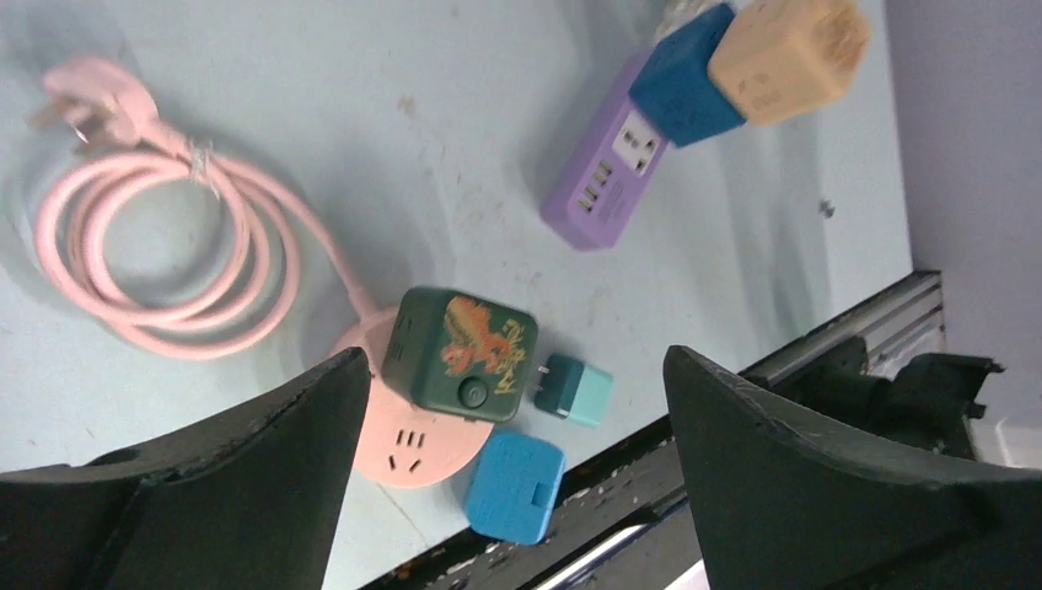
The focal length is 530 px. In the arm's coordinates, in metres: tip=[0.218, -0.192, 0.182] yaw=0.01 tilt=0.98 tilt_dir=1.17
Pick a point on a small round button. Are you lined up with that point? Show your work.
Small round button: pixel (472, 387)
Where the gripper would land if lowered vertically: (368, 324)
Gap right in the picture ≈ 0.030 m
Gap up in the picture ≈ -0.026 m
Picture right, in the arm's axes = (cos(yaw), sin(yaw)) = (cos(0.01), sin(0.01)) = (1.000, 0.010)
Picture up, in the arm's axes = (-sin(yaw), cos(yaw)) = (-0.010, 1.000)
Move = gap right × picture right + gap up × picture up = 0.030 × (1.000, 0.010) + (-0.026) × (-0.010, 1.000) = (0.030, -0.026) m
Goal = tip + move = (0.218, -0.192) + (0.030, -0.026) = (0.248, -0.218) m
Length of the move = √(0.030² + (-0.026)²) = 0.040 m
Lined up (within 0.02 m)? 0.040 ≥ 0.02, so no
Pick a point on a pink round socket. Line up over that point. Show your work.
Pink round socket: pixel (418, 443)
Where the gripper would land if lowered vertically: (368, 324)
Gap right in the picture ≈ 0.025 m
Gap up in the picture ≈ -0.066 m
Picture right, in the arm's axes = (cos(yaw), sin(yaw)) = (cos(0.01), sin(0.01)) = (1.000, 0.010)
Picture up, in the arm's axes = (-sin(yaw), cos(yaw)) = (-0.010, 1.000)
Move = gap right × picture right + gap up × picture up = 0.025 × (1.000, 0.010) + (-0.066) × (-0.010, 1.000) = (0.026, -0.066) m
Goal = tip + move = (0.218, -0.192) + (0.026, -0.066) = (0.244, -0.258) m
Length of the move = √(0.026² + (-0.066)²) = 0.071 m
Lined up before moving (within 0.02 m)? 0.071 ≥ 0.02, so no
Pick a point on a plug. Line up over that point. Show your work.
Plug: pixel (573, 393)
Where the gripper would land if lowered vertically: (368, 324)
Gap right in the picture ≈ 0.135 m
Gap up in the picture ≈ -0.051 m
Picture right, in the arm's axes = (cos(yaw), sin(yaw)) = (cos(0.01), sin(0.01)) = (1.000, 0.010)
Picture up, in the arm's axes = (-sin(yaw), cos(yaw)) = (-0.010, 1.000)
Move = gap right × picture right + gap up × picture up = 0.135 × (1.000, 0.010) + (-0.051) × (-0.010, 1.000) = (0.136, -0.050) m
Goal = tip + move = (0.218, -0.192) + (0.136, -0.050) = (0.354, -0.242) m
Length of the move = √(0.136² + (-0.050)²) = 0.145 m
Lined up before moving (within 0.02 m)? 0.145 ≥ 0.02, so no
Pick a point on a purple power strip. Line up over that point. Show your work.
Purple power strip: pixel (602, 183)
Where the gripper would land if lowered vertically: (368, 324)
Gap right in the picture ≈ 0.156 m
Gap up in the picture ≈ 0.089 m
Picture right, in the arm's axes = (cos(yaw), sin(yaw)) = (cos(0.01), sin(0.01)) = (1.000, 0.010)
Picture up, in the arm's axes = (-sin(yaw), cos(yaw)) = (-0.010, 1.000)
Move = gap right × picture right + gap up × picture up = 0.156 × (1.000, 0.010) + 0.089 × (-0.010, 1.000) = (0.155, 0.091) m
Goal = tip + move = (0.218, -0.192) + (0.155, 0.091) = (0.373, -0.101) m
Length of the move = √(0.155² + 0.091²) = 0.180 m
Lined up before moving (within 0.02 m)? 0.180 ≥ 0.02, so no
